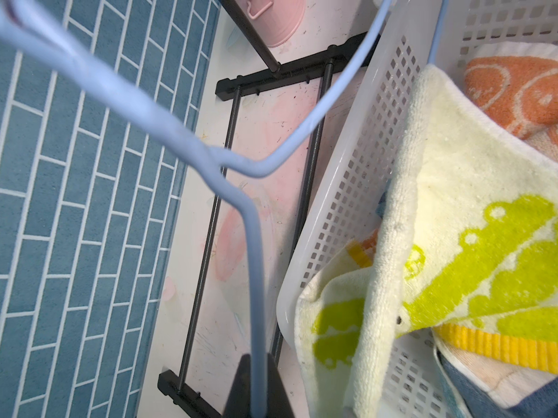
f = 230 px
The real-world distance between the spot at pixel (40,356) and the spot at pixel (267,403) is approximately 516 millimeters.
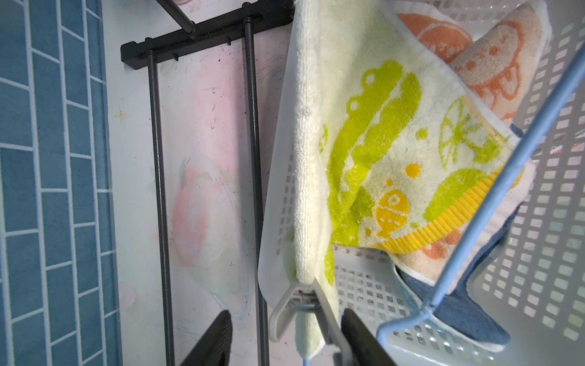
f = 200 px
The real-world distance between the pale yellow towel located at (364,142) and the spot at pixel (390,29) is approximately 93 millimeters.
